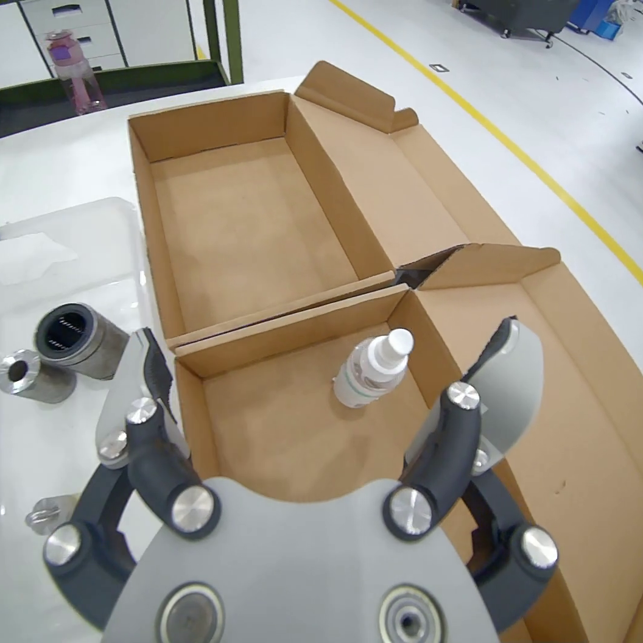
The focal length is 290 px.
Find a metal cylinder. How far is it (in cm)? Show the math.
Position in the image: (72, 332)
Edges: (69, 369), (92, 307)
Apparent size = sqrt((92 - 69)**2 + (369 - 307)**2) = 66 px
Actual size ~ 5.3 cm
Depth = focal length * actual size / apparent size = 290 * 5.3 / 66 = 23.3 cm
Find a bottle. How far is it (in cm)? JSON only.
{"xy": [371, 378], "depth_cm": 19.4}
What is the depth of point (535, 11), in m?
2.29
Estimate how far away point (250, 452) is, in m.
0.26
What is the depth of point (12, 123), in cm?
70.6
